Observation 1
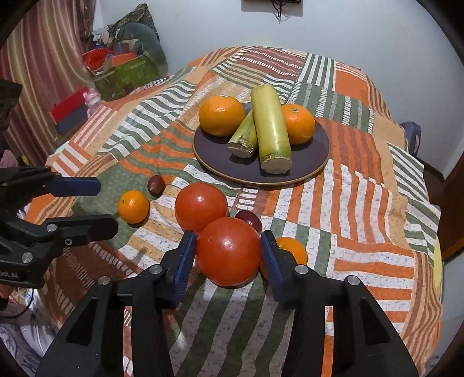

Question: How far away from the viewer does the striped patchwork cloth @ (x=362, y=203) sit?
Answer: 6.5 in

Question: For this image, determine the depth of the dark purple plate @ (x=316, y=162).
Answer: 7.5 in

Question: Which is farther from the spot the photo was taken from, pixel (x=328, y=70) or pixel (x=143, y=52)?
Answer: pixel (x=143, y=52)

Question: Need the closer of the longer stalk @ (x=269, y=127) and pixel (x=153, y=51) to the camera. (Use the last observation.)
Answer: the longer stalk @ (x=269, y=127)

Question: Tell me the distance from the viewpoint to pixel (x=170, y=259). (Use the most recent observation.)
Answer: 3.3 in

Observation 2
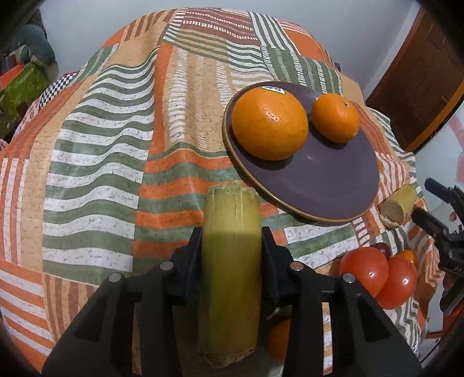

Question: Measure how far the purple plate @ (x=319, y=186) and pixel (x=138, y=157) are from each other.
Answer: 6.6 in

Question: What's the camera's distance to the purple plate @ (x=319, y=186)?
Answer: 6.0 in

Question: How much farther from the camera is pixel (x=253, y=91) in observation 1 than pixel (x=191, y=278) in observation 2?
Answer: 5.0 in

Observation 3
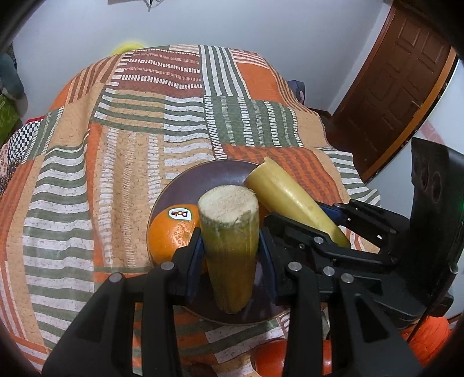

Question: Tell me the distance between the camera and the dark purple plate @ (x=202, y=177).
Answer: 8.1 in

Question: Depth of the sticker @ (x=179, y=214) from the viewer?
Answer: 5.3 in

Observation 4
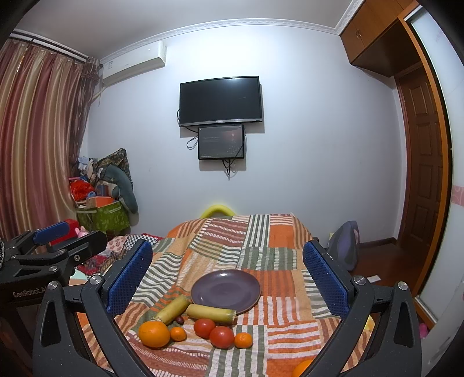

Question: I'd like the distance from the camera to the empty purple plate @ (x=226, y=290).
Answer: 17.7 in

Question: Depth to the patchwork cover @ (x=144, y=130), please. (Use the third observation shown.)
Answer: 9.2 in

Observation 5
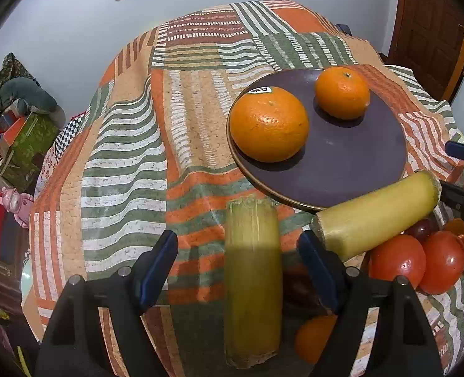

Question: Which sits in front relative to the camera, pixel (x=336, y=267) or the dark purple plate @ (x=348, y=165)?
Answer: pixel (x=336, y=267)

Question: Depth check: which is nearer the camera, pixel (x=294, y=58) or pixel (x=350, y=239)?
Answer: pixel (x=350, y=239)

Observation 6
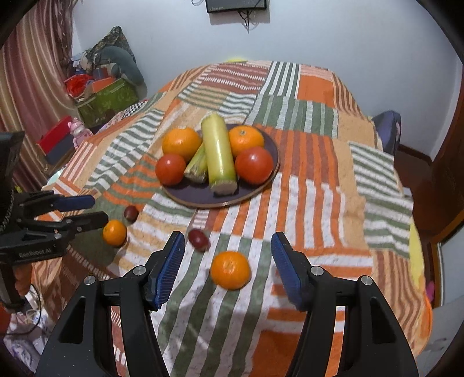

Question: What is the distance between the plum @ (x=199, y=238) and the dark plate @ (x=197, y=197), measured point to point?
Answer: 2.8 in

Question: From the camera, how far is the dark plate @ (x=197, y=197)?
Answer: 9.3 in

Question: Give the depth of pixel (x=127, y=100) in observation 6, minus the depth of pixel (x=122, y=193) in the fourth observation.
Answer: -10.8 in

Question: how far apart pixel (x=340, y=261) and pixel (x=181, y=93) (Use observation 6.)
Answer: 19.0 in

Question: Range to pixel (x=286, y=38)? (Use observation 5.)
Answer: 11.2 in

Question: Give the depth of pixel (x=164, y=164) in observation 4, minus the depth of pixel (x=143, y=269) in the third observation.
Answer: 57.1 in

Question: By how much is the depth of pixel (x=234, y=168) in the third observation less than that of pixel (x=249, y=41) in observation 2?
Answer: 2.6 in

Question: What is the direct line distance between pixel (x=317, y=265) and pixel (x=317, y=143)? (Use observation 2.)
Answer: 5.2 in

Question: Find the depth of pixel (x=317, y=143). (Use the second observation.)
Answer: 7.1 in

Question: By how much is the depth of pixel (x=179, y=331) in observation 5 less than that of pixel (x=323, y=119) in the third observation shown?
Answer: 67.9 in

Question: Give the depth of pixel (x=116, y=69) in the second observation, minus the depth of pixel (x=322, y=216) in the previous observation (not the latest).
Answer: 3.1 in

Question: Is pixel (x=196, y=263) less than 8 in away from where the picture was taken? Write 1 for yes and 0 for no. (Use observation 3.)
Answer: 1

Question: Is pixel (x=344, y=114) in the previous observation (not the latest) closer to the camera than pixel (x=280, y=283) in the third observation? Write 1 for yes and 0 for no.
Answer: 0

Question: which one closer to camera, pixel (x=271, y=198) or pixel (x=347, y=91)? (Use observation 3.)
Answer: pixel (x=271, y=198)

